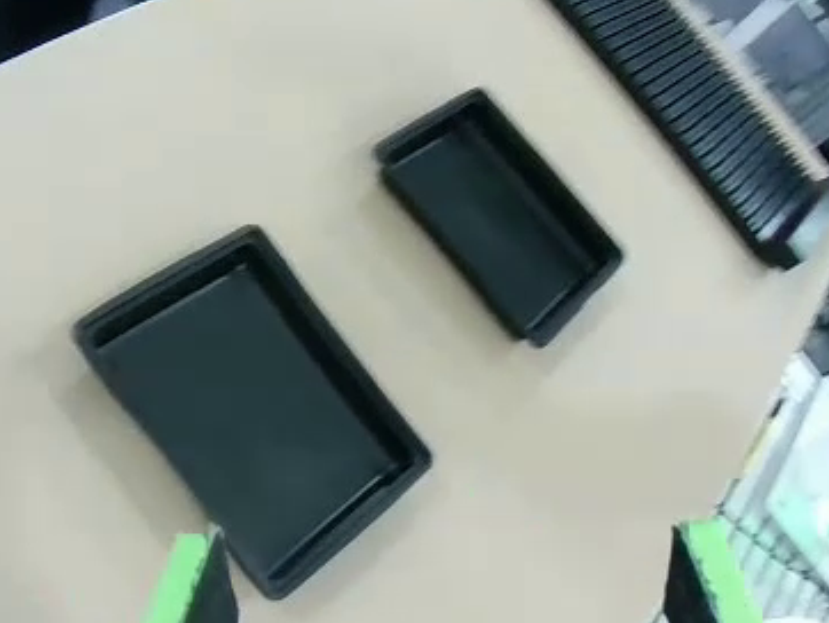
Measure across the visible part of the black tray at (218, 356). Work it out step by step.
True size: about 18.8 cm
Edge pixels: (158, 273), (354, 535)
Size in pixels = sqrt((354 - 158)^2 + (535 - 273)^2) = 327 px
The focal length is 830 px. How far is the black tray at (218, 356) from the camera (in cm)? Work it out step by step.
Depth = focal length * true size / size in pixels = 830 * 18.8 / 327 = 47.7 cm
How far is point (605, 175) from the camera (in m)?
0.75
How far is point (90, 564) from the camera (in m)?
0.40
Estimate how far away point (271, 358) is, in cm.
50.5
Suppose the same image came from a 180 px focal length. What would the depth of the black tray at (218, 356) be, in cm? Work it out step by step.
Depth = focal length * true size / size in pixels = 180 * 18.8 / 327 = 10.3 cm
